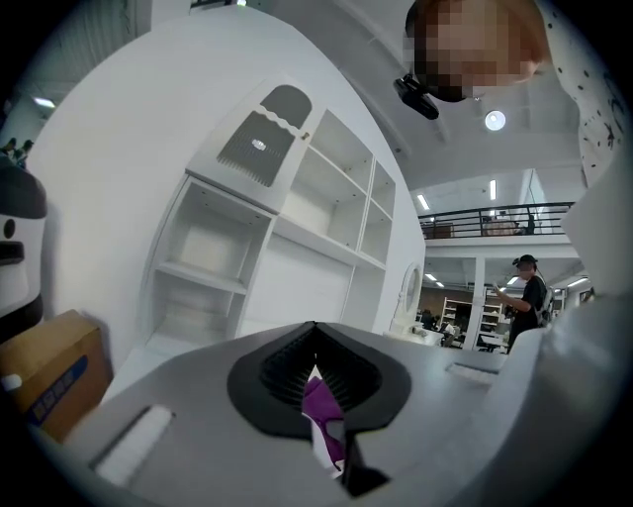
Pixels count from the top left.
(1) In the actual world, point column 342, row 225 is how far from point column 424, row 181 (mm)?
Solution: approx. 5163 millimetres
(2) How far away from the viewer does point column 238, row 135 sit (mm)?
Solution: approx. 355 millimetres
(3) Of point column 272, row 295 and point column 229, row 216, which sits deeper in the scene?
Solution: point column 272, row 295
